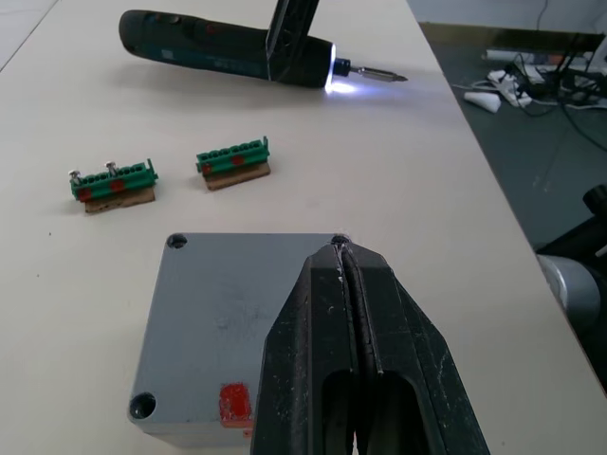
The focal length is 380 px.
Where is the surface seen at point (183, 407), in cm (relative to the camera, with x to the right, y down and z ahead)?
(-3.7, 5.5, 11.3)

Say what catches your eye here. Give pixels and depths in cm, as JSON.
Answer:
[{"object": "lid", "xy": [228, 314], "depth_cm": 12.8}]

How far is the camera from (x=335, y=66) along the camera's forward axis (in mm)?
288

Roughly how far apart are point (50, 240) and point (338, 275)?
197 millimetres

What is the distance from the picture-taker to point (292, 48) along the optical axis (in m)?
0.258

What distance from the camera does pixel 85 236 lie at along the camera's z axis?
0.683 ft

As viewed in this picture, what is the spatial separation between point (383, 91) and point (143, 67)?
19.9cm

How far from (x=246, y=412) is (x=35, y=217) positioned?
7.24 inches

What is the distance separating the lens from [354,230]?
217 mm

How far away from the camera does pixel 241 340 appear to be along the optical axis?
0.403 feet

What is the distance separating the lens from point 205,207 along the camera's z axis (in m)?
0.227

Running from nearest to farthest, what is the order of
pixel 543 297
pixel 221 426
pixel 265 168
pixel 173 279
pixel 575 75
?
pixel 221 426 < pixel 173 279 < pixel 543 297 < pixel 265 168 < pixel 575 75

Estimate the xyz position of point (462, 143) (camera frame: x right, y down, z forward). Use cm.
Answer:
(11.6, -6.2, 27.3)

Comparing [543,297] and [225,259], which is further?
[543,297]

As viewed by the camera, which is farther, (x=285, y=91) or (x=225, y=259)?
(x=285, y=91)

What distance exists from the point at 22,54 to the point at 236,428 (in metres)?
0.364

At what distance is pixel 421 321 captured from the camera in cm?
6.6

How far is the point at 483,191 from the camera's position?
0.799ft
